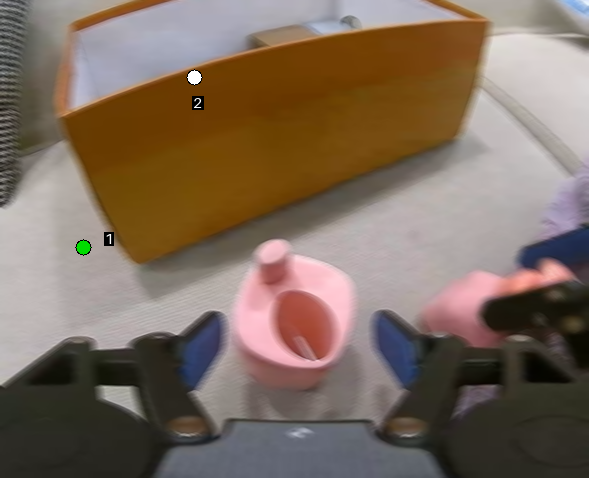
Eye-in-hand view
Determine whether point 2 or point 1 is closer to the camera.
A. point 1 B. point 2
B. point 2
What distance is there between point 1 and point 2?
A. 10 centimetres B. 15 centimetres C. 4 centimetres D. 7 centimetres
B. 15 centimetres
